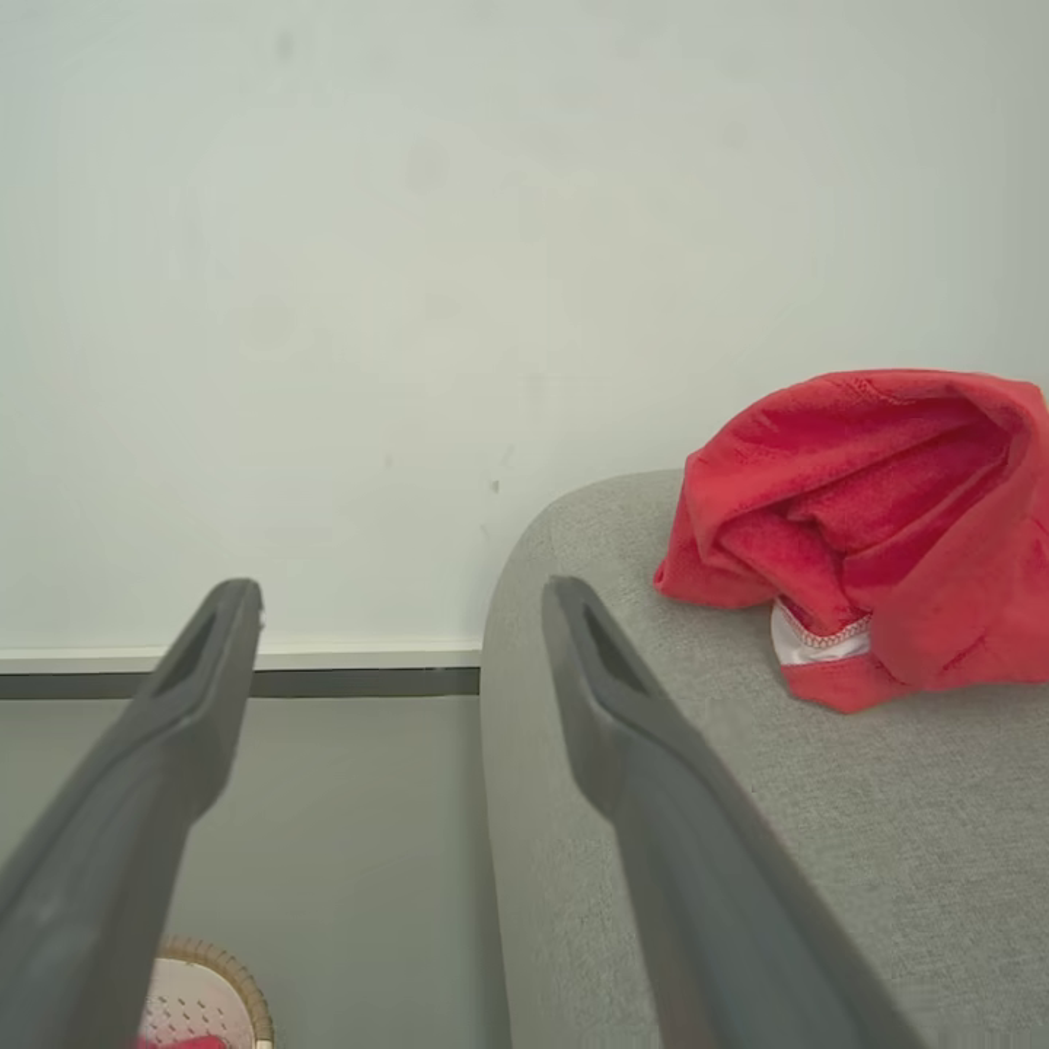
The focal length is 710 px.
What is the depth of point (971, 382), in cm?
22.3
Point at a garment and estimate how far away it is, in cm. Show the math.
Pixel: (895, 512)
Edges: (895, 371), (946, 687)
Size in pixels = √((946 - 895)² + (687 - 371)²) = 320 px
True size ≈ 11.4 cm
Distance from the camera = focal length × true size / size in pixels = 710 × 11.4 / 320 = 25.3 cm
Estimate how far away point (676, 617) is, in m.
0.342
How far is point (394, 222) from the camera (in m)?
0.522
